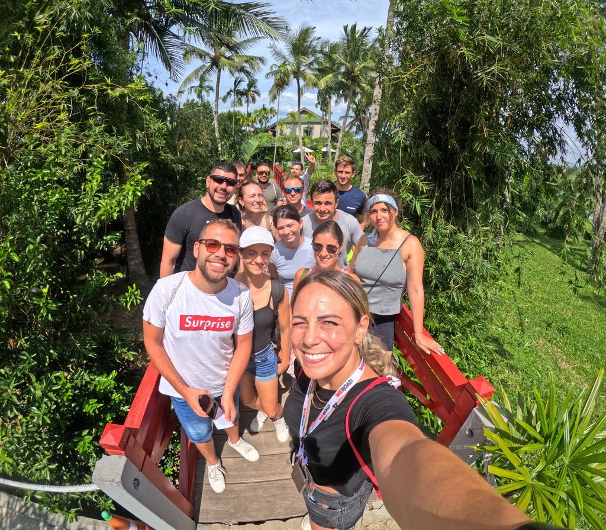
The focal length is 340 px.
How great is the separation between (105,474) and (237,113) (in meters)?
36.7

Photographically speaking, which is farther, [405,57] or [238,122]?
[238,122]

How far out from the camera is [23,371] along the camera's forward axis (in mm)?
2186

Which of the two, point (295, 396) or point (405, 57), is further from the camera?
point (405, 57)

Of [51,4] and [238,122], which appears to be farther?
[238,122]

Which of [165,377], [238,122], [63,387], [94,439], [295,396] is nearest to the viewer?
[295,396]

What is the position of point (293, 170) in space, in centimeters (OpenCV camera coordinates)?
(-17, -175, 626)

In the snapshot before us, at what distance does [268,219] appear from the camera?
4.17 metres

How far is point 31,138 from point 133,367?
2.64m

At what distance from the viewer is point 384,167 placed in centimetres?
401

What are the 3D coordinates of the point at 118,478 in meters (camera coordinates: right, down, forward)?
(-0.87, 1.01, 1.60)

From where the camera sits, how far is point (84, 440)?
8.49 ft

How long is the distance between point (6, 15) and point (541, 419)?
588cm

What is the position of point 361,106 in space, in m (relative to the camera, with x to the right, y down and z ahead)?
(5.16, -13.92, 29.70)

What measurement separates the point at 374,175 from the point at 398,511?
3.98 m

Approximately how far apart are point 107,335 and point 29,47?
3.14 metres

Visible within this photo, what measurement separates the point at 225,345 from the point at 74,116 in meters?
4.04

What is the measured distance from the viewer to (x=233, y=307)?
207cm

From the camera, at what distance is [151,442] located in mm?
2230

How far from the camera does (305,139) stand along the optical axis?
42281mm

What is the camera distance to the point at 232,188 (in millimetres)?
3211

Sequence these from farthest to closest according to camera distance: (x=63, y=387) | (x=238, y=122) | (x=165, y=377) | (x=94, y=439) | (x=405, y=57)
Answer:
(x=238, y=122) → (x=405, y=57) → (x=94, y=439) → (x=63, y=387) → (x=165, y=377)

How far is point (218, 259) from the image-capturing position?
1968 millimetres
